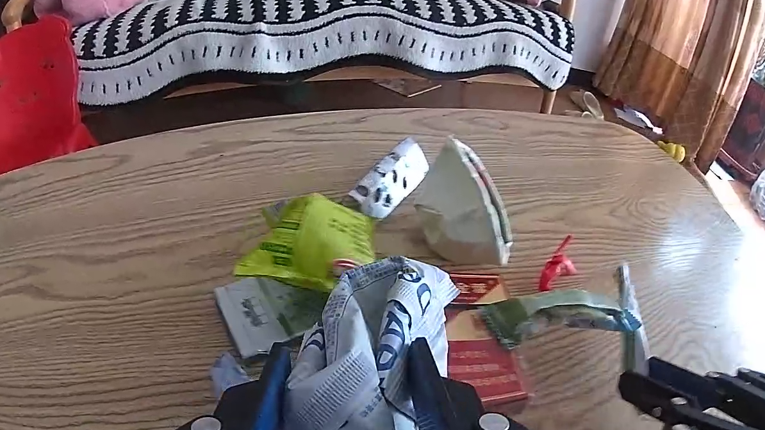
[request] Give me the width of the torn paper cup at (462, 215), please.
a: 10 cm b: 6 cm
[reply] b: 6 cm
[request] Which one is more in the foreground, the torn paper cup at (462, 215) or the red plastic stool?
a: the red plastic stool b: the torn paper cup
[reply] b: the torn paper cup
